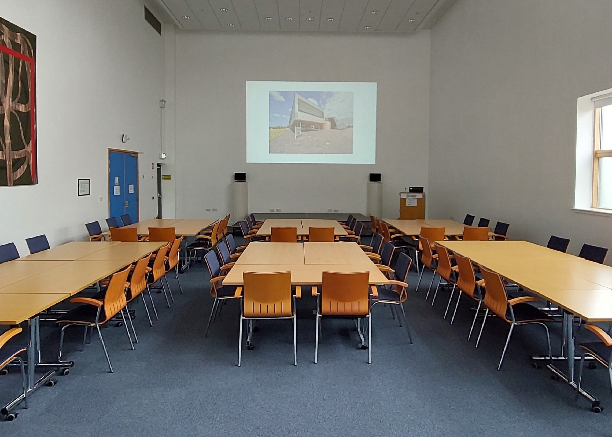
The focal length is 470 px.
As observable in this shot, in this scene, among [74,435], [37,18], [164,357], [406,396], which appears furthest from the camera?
[37,18]

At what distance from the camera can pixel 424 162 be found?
1327 cm

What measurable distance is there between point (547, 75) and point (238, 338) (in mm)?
6132

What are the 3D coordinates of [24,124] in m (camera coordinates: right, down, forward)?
(-3.79, -1.27, 6.26)

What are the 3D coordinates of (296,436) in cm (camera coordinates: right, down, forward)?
(-6, 136, 290)

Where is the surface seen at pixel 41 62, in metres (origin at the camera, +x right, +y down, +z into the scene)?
(-3.82, -2.25, 6.71)

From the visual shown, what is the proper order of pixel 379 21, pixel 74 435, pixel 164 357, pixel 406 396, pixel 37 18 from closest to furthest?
pixel 74 435, pixel 406 396, pixel 164 357, pixel 37 18, pixel 379 21

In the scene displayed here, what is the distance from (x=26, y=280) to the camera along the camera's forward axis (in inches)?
154

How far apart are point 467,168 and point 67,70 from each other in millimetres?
8147

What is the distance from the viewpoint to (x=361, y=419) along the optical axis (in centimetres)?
312

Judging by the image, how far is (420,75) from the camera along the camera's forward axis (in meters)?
13.1

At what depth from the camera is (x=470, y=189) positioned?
33.7 ft

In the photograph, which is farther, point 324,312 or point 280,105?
point 280,105

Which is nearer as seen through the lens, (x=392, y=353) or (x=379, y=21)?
(x=392, y=353)

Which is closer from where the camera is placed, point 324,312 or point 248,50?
point 324,312

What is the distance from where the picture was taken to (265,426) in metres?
3.00

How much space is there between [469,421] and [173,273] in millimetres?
5755

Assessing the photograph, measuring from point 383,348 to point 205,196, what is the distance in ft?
31.5

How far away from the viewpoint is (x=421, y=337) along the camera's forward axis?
4734 mm

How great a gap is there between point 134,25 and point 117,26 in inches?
39.9

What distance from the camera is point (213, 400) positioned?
3.36 m

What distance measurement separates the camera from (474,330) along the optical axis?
4.96 meters

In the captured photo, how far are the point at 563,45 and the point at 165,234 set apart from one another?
21.1 ft
